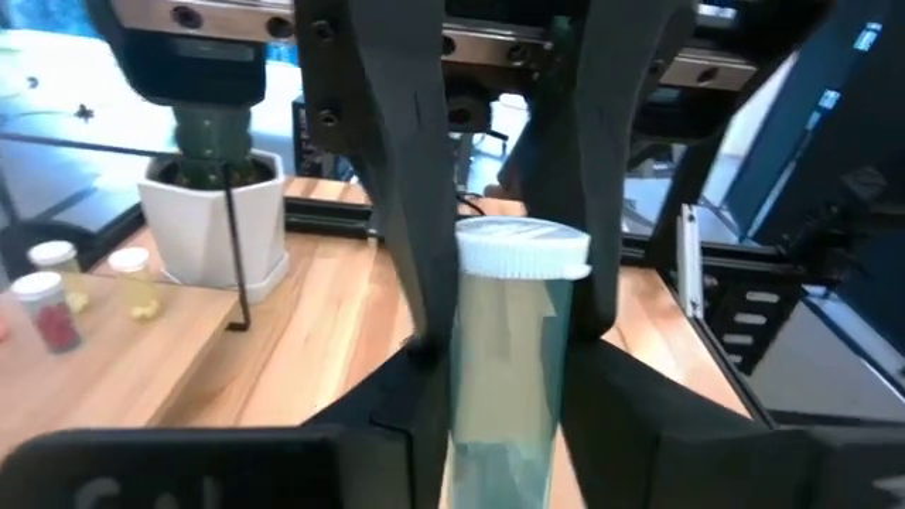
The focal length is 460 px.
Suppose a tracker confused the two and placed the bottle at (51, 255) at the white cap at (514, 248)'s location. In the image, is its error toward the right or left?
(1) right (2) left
(1) right

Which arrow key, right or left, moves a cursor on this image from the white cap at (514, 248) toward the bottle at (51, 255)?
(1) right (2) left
(2) left

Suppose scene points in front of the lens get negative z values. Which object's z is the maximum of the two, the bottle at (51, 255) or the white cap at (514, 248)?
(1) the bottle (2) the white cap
(2) the white cap

